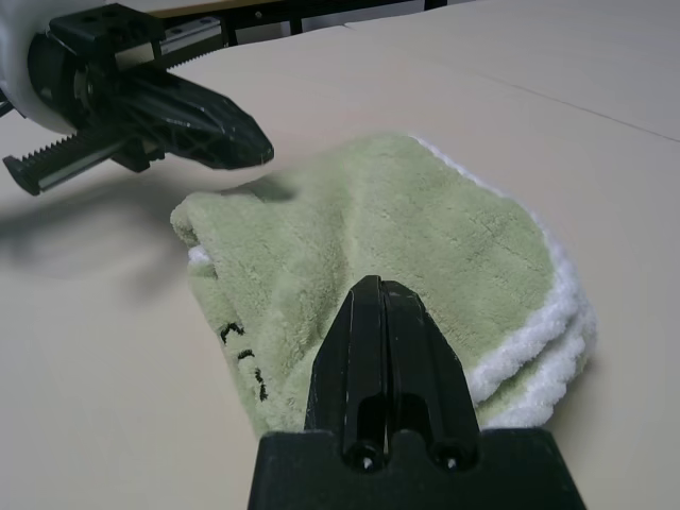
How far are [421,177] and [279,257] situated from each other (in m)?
0.07

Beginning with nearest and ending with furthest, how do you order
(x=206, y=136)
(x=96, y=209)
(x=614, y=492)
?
1. (x=614, y=492)
2. (x=206, y=136)
3. (x=96, y=209)

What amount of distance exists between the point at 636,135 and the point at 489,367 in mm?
332

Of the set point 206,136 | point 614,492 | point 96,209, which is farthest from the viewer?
point 96,209

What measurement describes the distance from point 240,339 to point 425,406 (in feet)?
0.32

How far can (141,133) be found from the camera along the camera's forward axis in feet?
0.66

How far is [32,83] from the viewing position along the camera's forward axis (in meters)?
0.20

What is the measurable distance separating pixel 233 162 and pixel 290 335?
0.10 m

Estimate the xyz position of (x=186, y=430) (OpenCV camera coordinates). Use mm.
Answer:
(-56, 63, 156)

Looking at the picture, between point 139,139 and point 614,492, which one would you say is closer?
point 614,492

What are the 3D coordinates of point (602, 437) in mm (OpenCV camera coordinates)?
(96, 63, 150)

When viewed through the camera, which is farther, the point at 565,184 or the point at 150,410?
the point at 565,184

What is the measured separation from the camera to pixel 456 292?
0.460 feet

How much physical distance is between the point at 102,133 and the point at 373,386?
19.2cm

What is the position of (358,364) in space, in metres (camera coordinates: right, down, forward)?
(0.005, 0.021, 0.083)

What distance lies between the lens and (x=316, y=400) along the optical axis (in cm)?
7.9

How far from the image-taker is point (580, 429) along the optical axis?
0.15 metres

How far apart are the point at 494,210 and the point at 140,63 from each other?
0.18 metres

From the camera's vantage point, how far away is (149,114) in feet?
0.62

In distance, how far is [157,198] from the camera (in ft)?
0.92

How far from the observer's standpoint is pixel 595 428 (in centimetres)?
15.2

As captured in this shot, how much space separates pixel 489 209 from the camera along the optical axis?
0.15 meters

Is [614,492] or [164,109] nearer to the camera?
[614,492]
